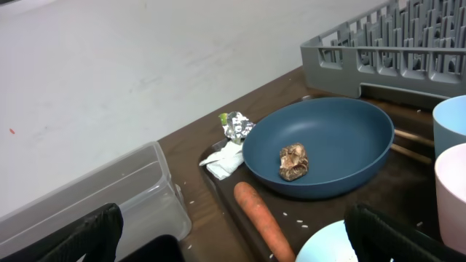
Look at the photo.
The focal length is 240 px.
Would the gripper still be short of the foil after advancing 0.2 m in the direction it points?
Yes

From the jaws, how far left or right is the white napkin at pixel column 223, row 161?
Left: 0.018 m

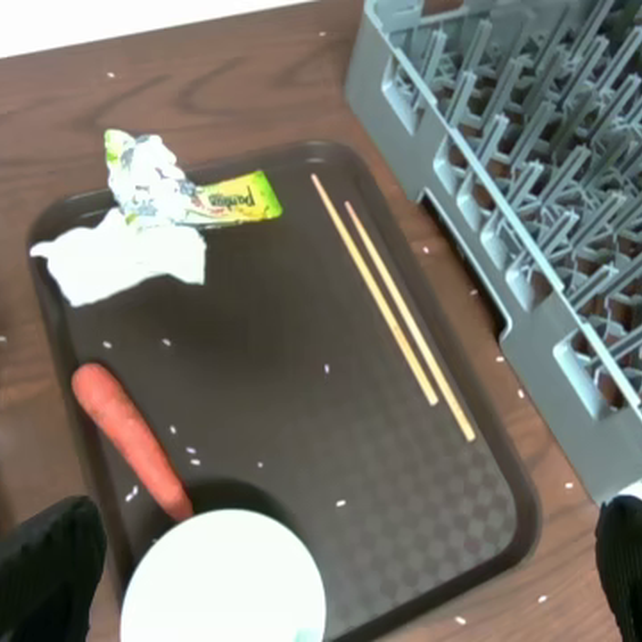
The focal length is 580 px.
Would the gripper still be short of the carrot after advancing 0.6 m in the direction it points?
No

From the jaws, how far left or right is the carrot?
Left: 0.180 m

